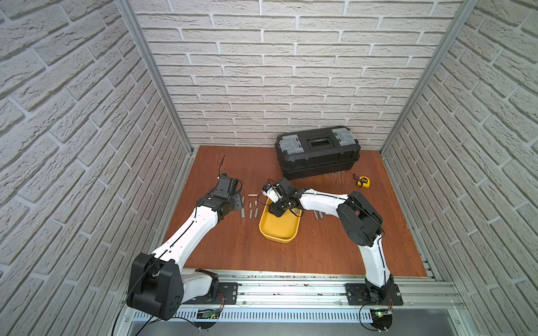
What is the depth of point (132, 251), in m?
0.786
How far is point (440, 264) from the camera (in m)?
0.840
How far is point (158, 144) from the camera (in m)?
0.946
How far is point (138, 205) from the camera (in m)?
0.812
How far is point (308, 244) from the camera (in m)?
0.882
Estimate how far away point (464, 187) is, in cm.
72.8
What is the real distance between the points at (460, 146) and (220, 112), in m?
1.051
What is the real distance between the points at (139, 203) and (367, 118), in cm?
116.0
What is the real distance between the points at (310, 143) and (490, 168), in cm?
64.3
